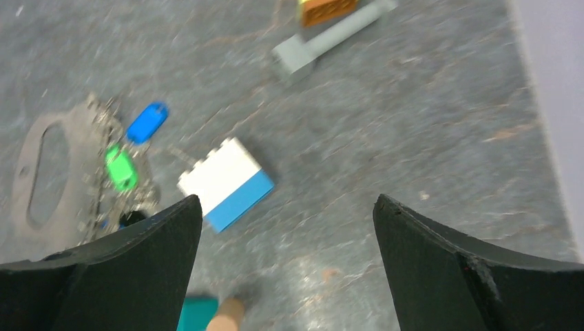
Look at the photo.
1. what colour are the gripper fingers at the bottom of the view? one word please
black
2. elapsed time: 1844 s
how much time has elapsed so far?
1844 seconds have elapsed so far.
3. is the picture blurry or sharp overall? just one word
blurry
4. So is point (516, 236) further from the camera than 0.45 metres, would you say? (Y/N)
N
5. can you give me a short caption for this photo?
a gripper's two dark fingers hang over a grey surface with keys, a white and blue block and a few other small items scattered on it.
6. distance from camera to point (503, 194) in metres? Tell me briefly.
The depth is 0.308 metres.
